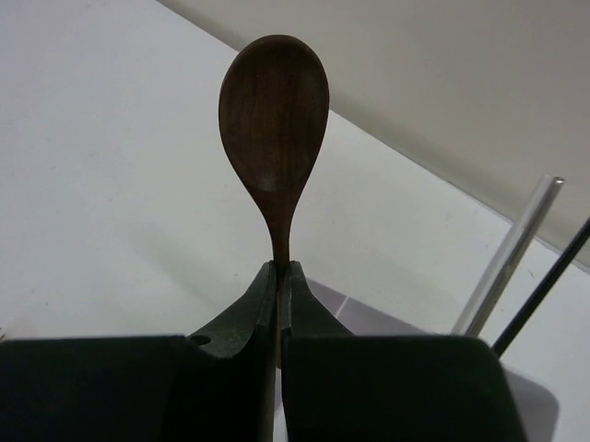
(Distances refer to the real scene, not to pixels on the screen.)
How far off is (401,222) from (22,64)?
419 millimetres

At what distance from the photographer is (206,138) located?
0.36 metres

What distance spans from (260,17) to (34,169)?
262 millimetres

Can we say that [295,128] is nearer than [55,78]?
Yes

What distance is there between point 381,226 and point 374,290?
6.2cm

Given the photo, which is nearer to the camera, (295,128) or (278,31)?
(295,128)

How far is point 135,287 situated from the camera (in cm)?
28.7

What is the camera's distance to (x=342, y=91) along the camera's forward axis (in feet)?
1.25

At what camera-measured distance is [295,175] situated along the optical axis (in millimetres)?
118

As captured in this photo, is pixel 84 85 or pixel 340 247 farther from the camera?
pixel 84 85

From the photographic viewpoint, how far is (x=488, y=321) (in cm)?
30.6

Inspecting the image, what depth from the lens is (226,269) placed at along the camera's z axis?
0.991ft

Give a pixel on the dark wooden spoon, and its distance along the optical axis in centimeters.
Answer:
(273, 110), 10.6 centimeters

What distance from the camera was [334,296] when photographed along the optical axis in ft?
0.70

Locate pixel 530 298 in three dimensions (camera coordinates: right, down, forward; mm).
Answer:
(205, 66, 317)

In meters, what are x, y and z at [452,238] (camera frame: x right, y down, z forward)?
(0.144, 0.013, 0.338)

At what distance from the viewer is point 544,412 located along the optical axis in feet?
0.50

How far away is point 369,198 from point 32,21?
42.1 centimetres
